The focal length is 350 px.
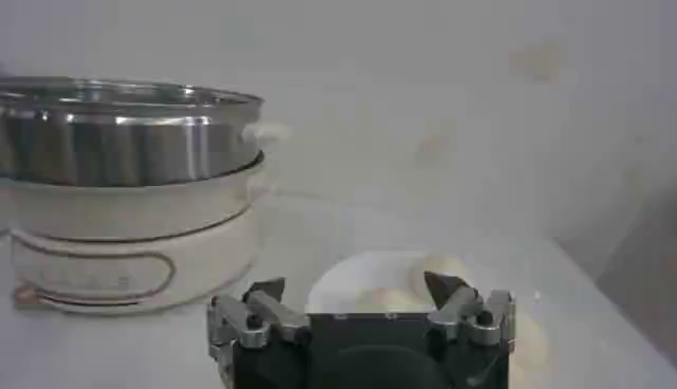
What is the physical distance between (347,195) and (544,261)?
0.383 m

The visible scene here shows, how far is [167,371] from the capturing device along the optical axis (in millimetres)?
332

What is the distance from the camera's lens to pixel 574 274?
521mm

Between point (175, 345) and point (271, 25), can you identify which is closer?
point (175, 345)

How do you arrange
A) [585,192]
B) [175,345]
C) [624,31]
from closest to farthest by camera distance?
[175,345] → [624,31] → [585,192]

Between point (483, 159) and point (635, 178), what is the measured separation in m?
0.283

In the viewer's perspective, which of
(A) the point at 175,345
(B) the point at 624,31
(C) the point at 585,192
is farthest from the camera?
(C) the point at 585,192

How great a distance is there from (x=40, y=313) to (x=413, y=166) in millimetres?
618

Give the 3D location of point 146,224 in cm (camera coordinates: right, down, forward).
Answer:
(-19.0, 2.5, 33.5)

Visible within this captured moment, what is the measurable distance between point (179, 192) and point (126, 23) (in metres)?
0.602

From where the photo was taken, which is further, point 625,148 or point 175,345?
point 625,148

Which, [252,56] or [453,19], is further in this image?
[252,56]

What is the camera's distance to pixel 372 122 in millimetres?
686

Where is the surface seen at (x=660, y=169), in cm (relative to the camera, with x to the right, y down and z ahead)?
(59.8, -5.6, 63.7)

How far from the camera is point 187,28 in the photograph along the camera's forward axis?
701 mm

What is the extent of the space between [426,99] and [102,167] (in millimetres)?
541

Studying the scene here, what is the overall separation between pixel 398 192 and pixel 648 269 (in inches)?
21.23

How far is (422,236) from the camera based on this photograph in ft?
2.094

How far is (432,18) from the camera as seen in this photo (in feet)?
2.009

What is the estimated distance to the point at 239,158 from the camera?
38.6 cm

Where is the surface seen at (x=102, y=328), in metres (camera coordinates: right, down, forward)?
(-0.271, 0.146, 0.386)

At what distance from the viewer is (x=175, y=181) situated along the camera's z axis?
1.095 ft

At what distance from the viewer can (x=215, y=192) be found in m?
0.367
